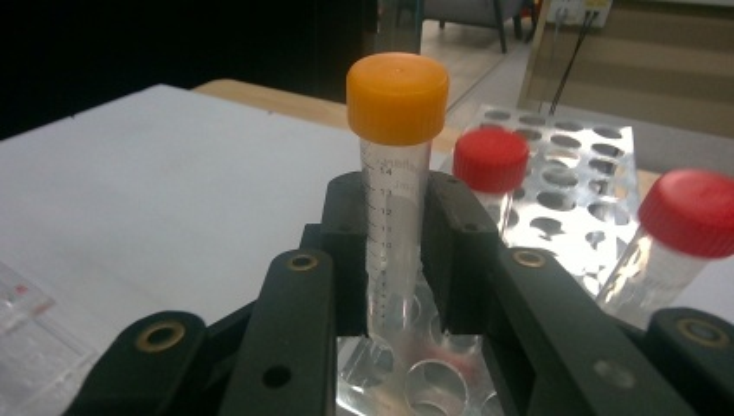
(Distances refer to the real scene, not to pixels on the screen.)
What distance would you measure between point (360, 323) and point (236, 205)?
25.2 centimetres

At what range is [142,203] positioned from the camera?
311 millimetres

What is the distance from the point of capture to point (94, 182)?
0.334 m

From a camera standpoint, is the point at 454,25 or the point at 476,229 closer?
the point at 476,229

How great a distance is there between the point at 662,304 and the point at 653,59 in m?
1.412

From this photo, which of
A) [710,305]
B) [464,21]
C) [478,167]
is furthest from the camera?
[464,21]

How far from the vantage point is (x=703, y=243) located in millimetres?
84

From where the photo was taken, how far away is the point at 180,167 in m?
0.355

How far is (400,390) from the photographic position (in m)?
0.114

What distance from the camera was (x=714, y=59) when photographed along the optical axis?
1.093m

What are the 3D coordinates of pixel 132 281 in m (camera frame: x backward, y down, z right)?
(-0.244, 0.048, -0.153)

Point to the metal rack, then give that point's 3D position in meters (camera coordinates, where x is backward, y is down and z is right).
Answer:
(598,163), at (-0.218, -0.026, 0.135)

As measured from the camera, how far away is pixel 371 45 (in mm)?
1429

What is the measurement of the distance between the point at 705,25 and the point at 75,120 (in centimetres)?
150.3

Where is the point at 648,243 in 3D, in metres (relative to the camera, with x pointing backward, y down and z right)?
(-0.094, 0.009, 0.071)

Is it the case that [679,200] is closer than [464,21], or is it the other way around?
[679,200]

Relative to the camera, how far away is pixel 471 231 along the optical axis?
7.4 centimetres

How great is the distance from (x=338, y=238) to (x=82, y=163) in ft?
1.295

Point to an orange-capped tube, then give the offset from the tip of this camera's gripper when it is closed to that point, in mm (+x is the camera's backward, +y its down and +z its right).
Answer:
(397, 215), offset (29, -5, -2)
